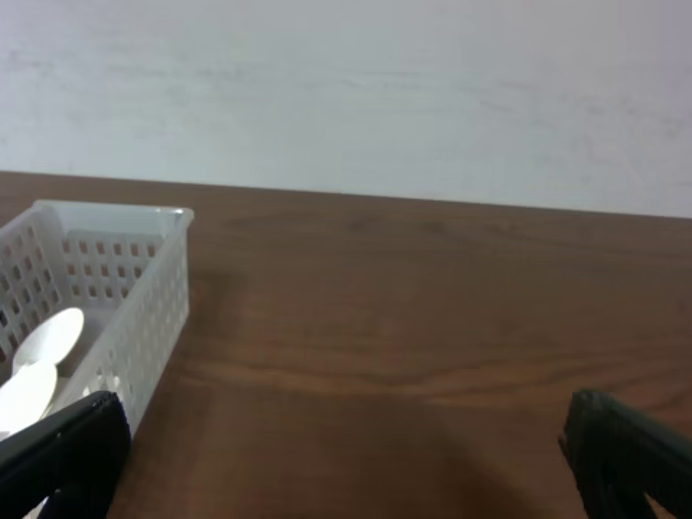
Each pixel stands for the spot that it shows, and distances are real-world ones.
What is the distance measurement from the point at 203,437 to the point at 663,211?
625mm

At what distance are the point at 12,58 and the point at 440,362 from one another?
592 mm

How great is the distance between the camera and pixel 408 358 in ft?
1.174

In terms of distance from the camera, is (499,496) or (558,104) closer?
(499,496)

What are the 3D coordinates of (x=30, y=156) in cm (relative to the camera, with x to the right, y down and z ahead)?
(-41.7, -13.7, 60.7)

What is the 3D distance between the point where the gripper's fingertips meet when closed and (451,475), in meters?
0.212

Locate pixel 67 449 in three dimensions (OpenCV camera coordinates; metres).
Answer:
(-0.047, 0.032, 0.077)

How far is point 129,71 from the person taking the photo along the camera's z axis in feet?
1.780

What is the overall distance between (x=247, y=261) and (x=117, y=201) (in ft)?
0.710

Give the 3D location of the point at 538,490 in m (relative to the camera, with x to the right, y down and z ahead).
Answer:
(0.111, 0.133, 0.269)

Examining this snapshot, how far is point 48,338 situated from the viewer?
31.9cm

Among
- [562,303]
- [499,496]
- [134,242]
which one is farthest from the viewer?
[562,303]

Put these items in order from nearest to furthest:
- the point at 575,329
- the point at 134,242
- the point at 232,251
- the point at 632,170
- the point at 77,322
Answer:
the point at 77,322
the point at 134,242
the point at 575,329
the point at 232,251
the point at 632,170

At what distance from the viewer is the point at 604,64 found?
0.522 m

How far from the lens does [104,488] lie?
0.089 metres

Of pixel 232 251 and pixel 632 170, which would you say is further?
pixel 632 170

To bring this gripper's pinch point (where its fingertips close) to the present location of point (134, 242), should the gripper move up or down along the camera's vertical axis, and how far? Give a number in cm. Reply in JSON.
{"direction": "up", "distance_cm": 4.7}

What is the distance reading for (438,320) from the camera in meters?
0.401

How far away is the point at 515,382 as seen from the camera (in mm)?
342

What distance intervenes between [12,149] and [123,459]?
666 millimetres

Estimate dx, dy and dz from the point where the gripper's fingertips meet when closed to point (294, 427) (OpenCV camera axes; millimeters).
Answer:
(-31, 72, 202)

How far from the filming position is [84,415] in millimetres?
83

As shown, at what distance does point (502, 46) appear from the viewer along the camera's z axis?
0.517 m

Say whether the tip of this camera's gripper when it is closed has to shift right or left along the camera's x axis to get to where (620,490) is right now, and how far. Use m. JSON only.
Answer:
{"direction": "right", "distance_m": 0.048}

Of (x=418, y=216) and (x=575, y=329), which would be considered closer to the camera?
(x=575, y=329)

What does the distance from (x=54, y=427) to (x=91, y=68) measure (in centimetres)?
58.8

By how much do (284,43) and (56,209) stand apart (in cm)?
31.0
